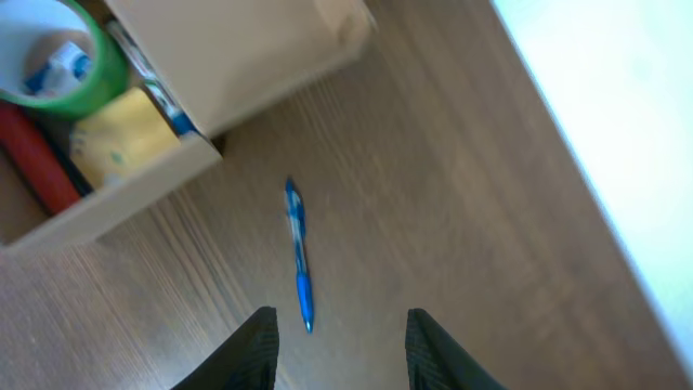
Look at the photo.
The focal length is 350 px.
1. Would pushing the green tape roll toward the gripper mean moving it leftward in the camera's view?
No
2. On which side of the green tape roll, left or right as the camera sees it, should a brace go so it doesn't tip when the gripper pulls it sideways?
Right
